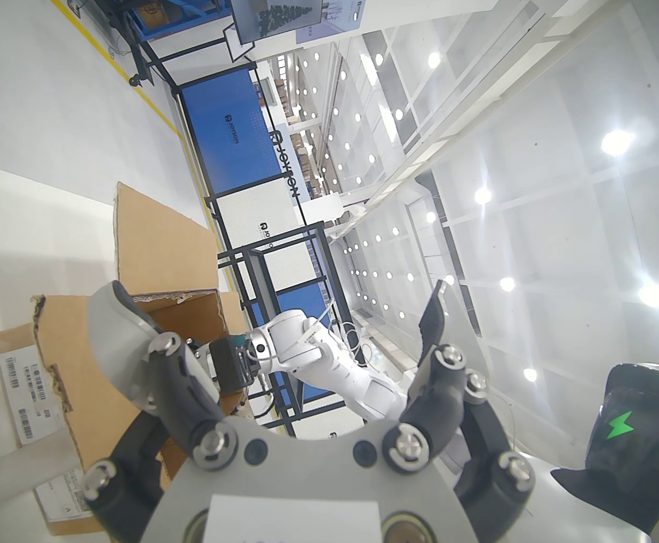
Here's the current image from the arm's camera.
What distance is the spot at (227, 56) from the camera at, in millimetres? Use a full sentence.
From the lens, the spot at (227, 56) is about 2862 mm away.
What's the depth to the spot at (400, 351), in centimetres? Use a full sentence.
The estimated depth of the spot at (400, 351) from the camera is 654.9 cm.
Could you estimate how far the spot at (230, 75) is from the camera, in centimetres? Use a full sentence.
From the viewpoint of this photo, the spot at (230, 75) is 309.3 cm away.
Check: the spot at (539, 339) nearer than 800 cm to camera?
Yes
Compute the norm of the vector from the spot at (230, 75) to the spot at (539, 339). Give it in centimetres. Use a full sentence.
As the crow flies, the spot at (230, 75) to the spot at (539, 339) is 608.1 cm.
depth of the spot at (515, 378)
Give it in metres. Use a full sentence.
Along the camera's viewing axis, the spot at (515, 378) is 4.715 m out.
